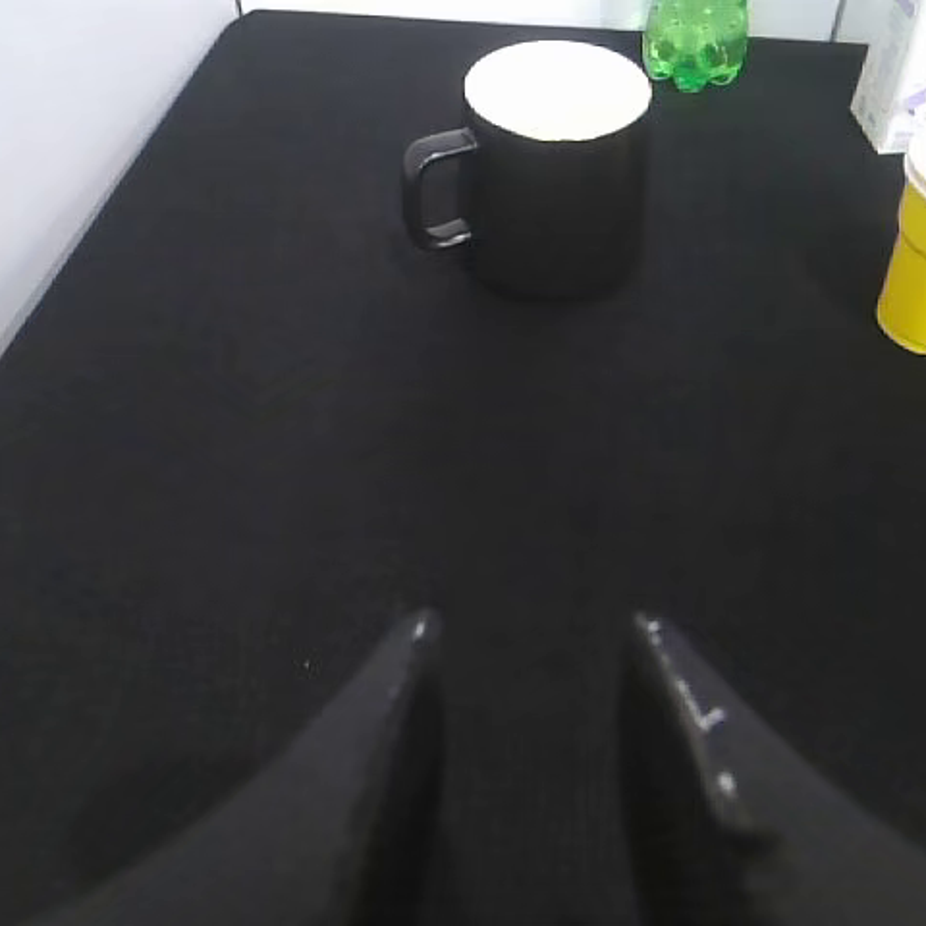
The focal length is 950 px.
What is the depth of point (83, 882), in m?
0.27
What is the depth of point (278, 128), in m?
0.53
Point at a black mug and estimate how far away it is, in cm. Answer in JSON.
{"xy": [546, 163], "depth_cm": 38.5}
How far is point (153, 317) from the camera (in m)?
0.42
